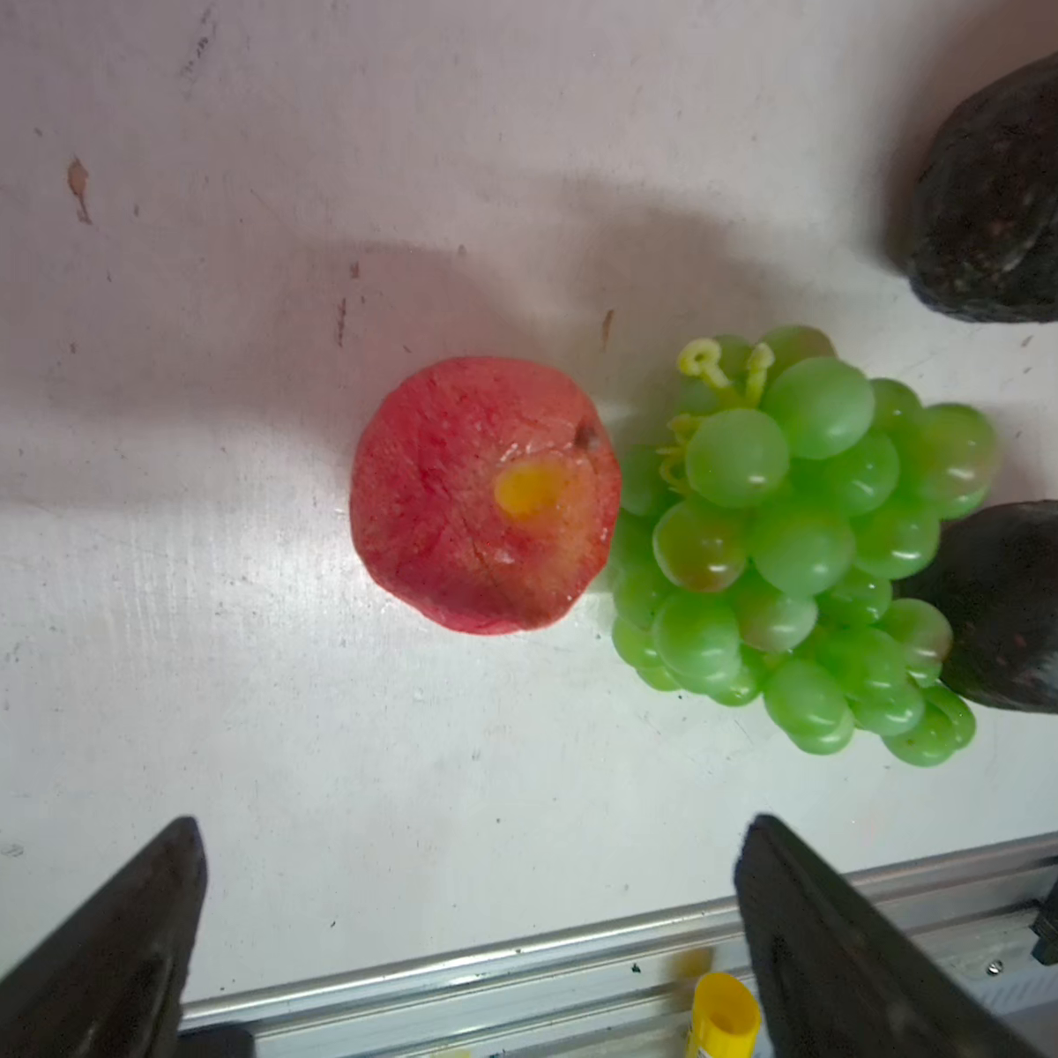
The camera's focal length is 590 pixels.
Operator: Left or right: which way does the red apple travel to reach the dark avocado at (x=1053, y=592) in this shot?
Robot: Right.
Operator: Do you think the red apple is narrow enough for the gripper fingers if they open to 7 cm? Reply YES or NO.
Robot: YES.
